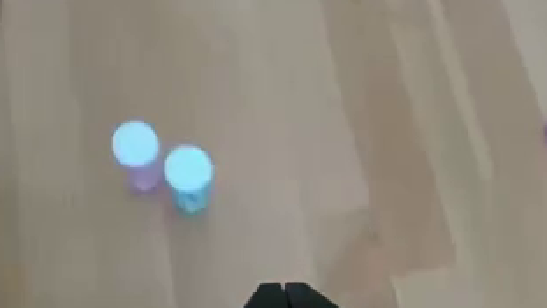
**How far into the scene is the whitish cap @ (132,138), counting from the camera? A rough figure will do.**
33 centimetres

**In the real world, how wide is the whitish cap @ (132,138)? A rough figure will do.**
3 centimetres

